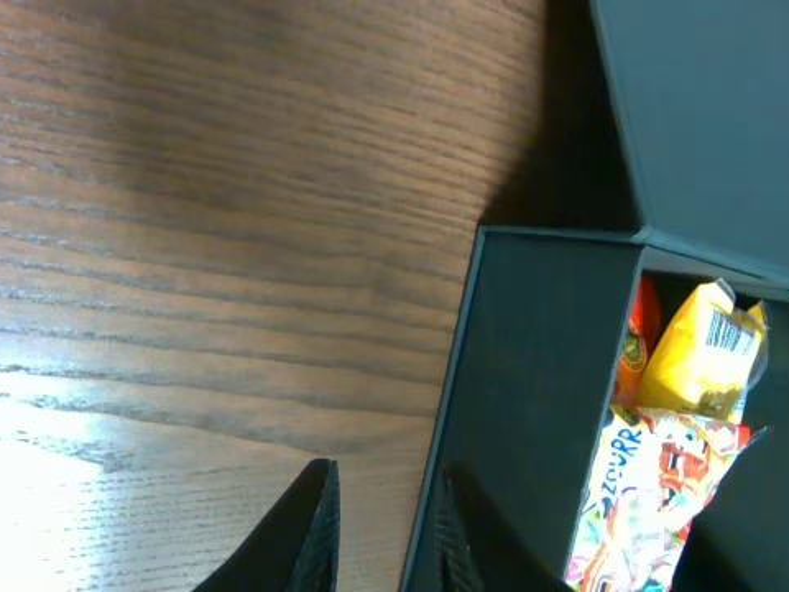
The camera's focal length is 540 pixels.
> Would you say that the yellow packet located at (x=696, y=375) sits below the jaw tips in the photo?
no
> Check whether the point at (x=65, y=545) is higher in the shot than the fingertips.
no
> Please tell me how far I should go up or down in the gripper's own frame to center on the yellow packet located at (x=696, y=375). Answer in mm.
68 mm down
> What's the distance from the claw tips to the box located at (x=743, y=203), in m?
0.188 m
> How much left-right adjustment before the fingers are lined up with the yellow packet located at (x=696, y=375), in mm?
144 mm right
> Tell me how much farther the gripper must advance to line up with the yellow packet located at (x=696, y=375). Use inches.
5.3 in
